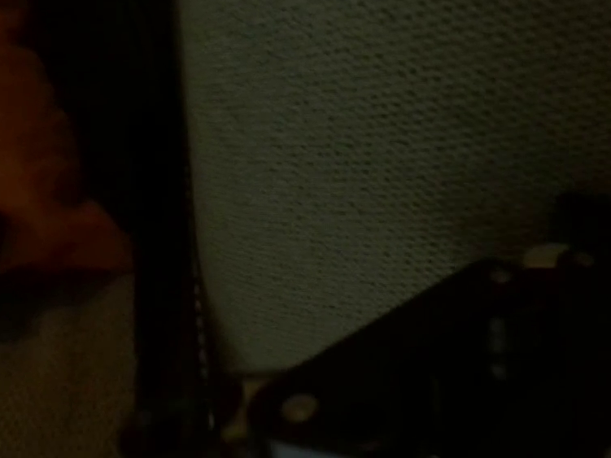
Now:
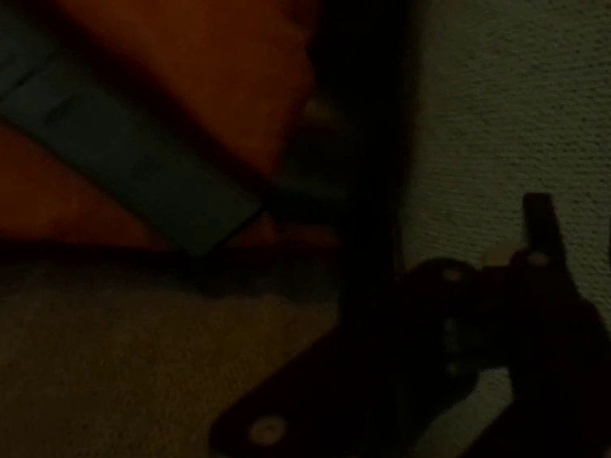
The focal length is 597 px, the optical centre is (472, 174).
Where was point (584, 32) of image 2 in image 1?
[311, 11]
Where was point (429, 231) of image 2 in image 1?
[215, 240]
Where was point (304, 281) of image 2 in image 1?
[98, 304]
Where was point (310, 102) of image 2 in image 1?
[37, 106]
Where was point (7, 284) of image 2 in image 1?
out of view
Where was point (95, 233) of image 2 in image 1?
out of view
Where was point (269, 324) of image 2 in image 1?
[52, 367]
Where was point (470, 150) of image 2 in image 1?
[230, 152]
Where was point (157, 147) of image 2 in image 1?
out of view
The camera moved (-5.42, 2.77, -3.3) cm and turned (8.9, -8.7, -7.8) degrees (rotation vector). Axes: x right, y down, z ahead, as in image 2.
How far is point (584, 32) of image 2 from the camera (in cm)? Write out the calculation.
Same point in image 1: (311, 11)
Lens distortion: small
Without the rotation = (311, 11) rotated by (-8.9, 8.7, 7.8) degrees = (424, 97)
Disparity in x = 424 - 584 = -160 px
Pixels from centre = 424 - 472 = -48 px
Depth = (focal length * move right - pixels from centre * move ahead) / disparity = (597 * (-5.42) - (-48) * (-3.3)) / (-160) = (-3235.74 - 158.4) / (-160) = -3394.14 / (-160) = 21.2 cm
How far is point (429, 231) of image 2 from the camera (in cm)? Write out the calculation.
Same point in image 1: (215, 240)
Lens distortion: small
Without the rotation = (215, 240) rotated by (-8.9, 8.7, 7.8) degrees = (299, 301)
Disparity in x = 299 - 429 = -130 px
Pixels from centre = 299 - 472 = -173 px
Depth = (focal length * move right - pixels from centre * move ahead) / disparity = (597 * (-5.42) - (-173) * (-3.3)) / (-130) = (-3235.74 - 570.9) / (-130) = -3806.64 / (-130) = 29.3 cm
